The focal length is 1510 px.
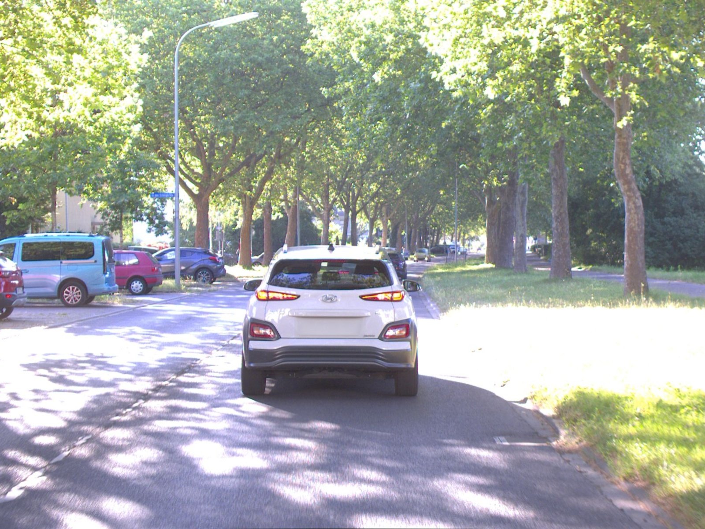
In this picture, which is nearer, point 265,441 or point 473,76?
point 265,441

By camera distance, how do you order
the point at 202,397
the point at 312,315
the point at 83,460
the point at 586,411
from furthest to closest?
1. the point at 202,397
2. the point at 312,315
3. the point at 586,411
4. the point at 83,460

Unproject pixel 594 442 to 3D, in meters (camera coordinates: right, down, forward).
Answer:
(1.83, 1.34, 11.45)

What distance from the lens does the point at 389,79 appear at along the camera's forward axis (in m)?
43.5

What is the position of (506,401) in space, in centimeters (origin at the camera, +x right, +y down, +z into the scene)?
(158, 139, 1547)

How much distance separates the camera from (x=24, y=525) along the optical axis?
27.5 ft

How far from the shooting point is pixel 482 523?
8378mm

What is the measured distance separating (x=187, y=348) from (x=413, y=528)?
1537 centimetres

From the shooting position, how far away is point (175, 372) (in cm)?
1879

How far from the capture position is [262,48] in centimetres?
6261

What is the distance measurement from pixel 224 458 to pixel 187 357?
1041 centimetres

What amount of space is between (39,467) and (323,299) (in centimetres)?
445

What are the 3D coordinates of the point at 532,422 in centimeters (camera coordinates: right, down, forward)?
(162, 141, 1359)

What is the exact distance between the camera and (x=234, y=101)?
6658 cm

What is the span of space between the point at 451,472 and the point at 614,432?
1.73 m

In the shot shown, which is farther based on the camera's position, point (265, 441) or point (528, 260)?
point (528, 260)

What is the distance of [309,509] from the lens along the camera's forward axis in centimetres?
892

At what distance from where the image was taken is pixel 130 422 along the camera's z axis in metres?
13.4

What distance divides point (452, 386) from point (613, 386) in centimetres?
293

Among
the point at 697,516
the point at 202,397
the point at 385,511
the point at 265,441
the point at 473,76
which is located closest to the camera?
the point at 697,516

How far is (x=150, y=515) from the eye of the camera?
28.4 ft

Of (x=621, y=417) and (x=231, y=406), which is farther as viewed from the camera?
(x=231, y=406)

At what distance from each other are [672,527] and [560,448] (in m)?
3.57
